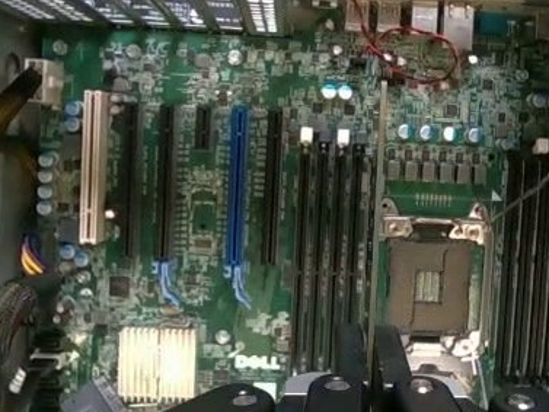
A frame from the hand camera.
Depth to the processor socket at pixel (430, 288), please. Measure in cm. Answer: Close to 34.0 cm.
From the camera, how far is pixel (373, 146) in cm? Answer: I'd estimate 33.3 cm.
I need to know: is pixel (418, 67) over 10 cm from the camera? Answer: Yes.
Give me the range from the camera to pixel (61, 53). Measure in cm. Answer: 33.6 cm from the camera.
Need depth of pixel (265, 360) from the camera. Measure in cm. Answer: 34.7 cm from the camera.
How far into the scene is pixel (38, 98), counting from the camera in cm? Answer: Depth: 32.0 cm.
